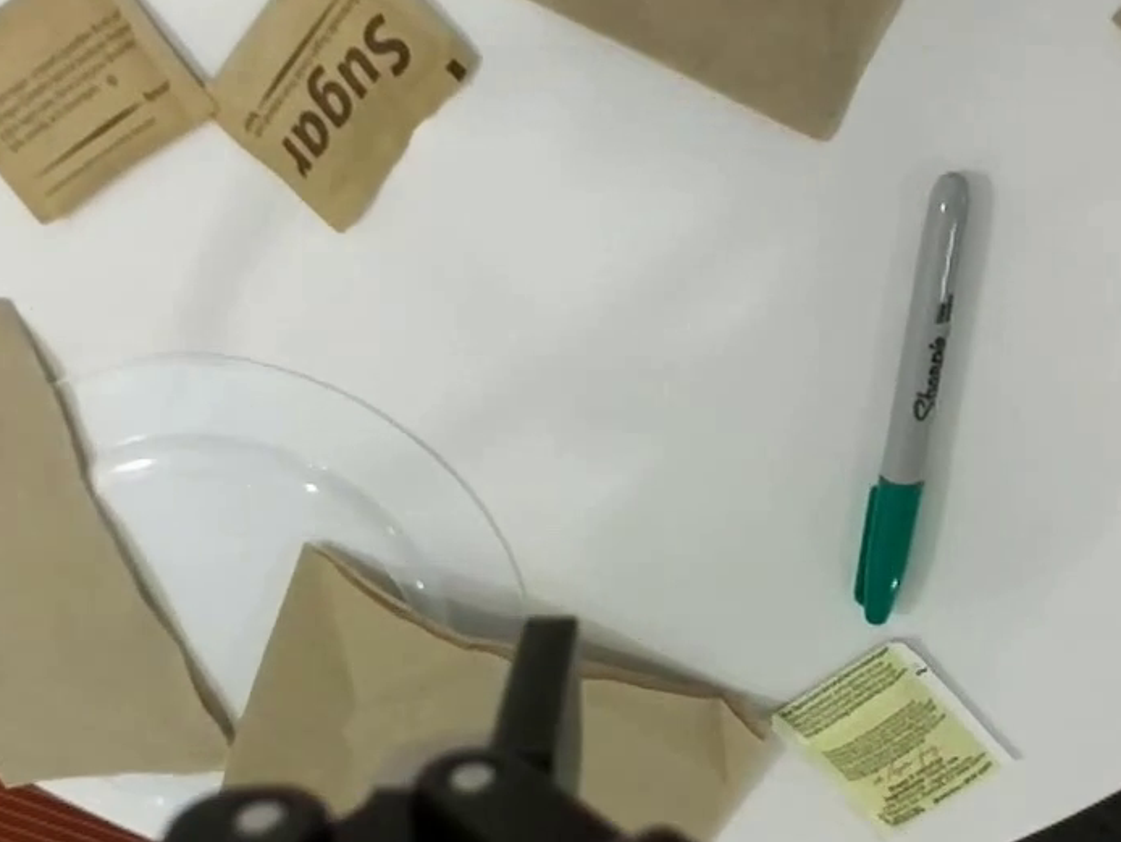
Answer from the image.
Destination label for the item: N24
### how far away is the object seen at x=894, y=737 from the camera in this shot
39.4 centimetres

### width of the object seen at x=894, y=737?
5.2 centimetres

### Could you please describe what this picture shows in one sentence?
A white surface seen from above holds a Sharpie marker with a green cap, sugar packets, a yellow and white packet, brown paper-like pieces and a white plate, with part of a dark gripper at the bottom edge.

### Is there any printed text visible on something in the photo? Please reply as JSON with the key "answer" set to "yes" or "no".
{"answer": "yes"}

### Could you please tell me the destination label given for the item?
The destination label for the item is N24.

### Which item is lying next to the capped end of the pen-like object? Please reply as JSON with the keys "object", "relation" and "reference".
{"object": "yellow and white packet", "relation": "next to", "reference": "capped end of the marker"}

